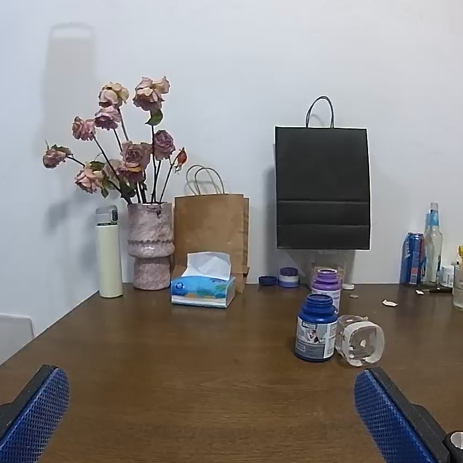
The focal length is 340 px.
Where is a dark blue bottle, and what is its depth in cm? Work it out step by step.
Location: (315, 326)
Opposite edges: (313, 362), (320, 293)
Size in the image = √((320 − 313)² + (362 − 293)²) = 69 px
Real size ≈ 10.7 cm
Depth = focal length × real size / size in the image = 340 × 10.7 / 69 = 52.7 cm
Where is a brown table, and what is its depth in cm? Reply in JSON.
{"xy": [213, 404], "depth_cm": 39.5}
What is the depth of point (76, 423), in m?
0.339
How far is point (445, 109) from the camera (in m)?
0.824
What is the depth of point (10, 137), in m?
0.957
